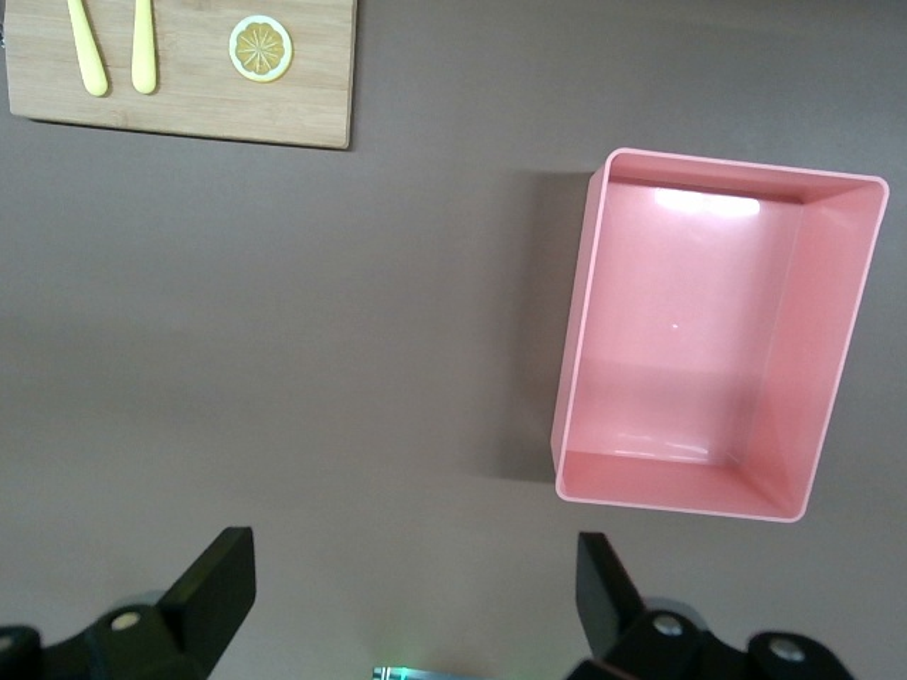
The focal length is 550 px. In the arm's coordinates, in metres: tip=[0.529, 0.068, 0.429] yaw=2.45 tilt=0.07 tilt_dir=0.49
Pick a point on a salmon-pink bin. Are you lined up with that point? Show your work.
Salmon-pink bin: at (574, 354)
Spot straight below the gripper: (453, 325)
Gap right in the image ~ 0.114 m
Gap up in the image ~ -0.017 m
Image right, in the arm's axes = (cos(yaw), sin(yaw)) = (cos(2.45), sin(2.45)) = (-0.770, 0.638)
Image up, in the arm's axes = (-sin(yaw), cos(yaw)) = (-0.638, -0.770)
Move = gap right * image right + gap up * image up = 0.114 * (-0.770, 0.638) + (-0.017) * (-0.638, -0.770) = (-0.077, 0.086) m
Target = tip + move = (0.529, 0.068) + (-0.077, 0.086) = (0.452, 0.154) m
Distance to move = sqrt((-0.077)**2 + 0.086**2) = 0.115 m
Lined up (within 0.02 m)? 0.115 >= 0.02, so no
